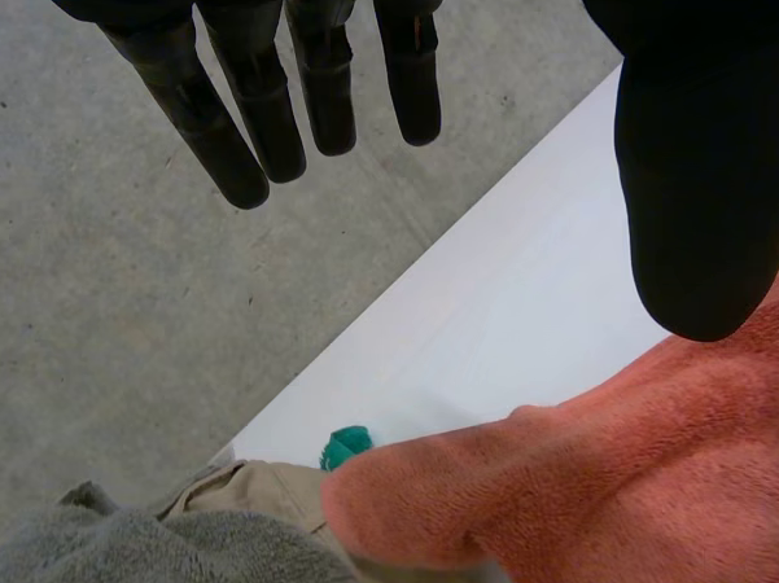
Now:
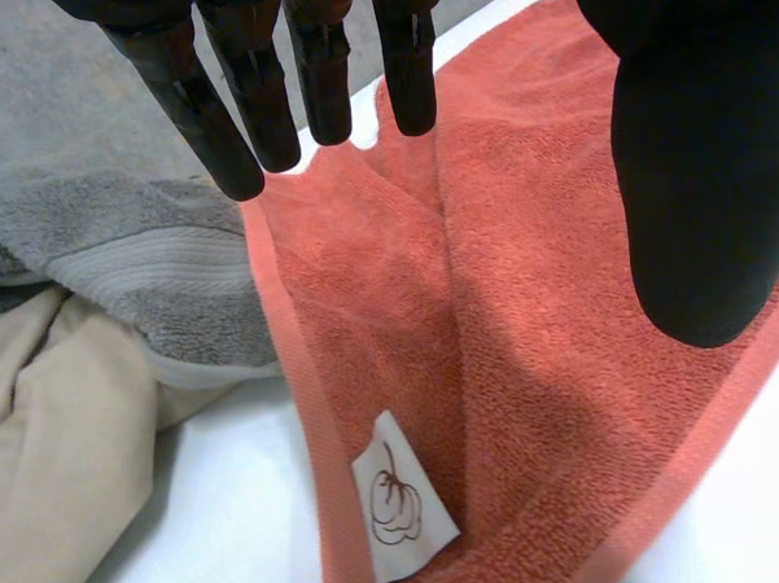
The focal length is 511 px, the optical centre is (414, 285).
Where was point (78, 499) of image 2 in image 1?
out of view
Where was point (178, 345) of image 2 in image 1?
out of view
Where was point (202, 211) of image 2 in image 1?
[261, 576]
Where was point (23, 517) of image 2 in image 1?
out of view
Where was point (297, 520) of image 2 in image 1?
out of view
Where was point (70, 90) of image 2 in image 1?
[97, 350]
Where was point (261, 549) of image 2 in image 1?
out of view
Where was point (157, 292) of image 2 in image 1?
out of view
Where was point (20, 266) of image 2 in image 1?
out of view
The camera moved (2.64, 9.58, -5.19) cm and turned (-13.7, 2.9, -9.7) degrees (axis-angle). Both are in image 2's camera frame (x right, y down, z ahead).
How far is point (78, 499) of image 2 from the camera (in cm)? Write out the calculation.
Match in image 1: out of view, so can't triangulate
Depth by eye ≈ 21.1 cm
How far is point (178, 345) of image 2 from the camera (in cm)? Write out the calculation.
Match in image 1: out of view, so can't triangulate
Depth by eye ≈ 23.5 cm
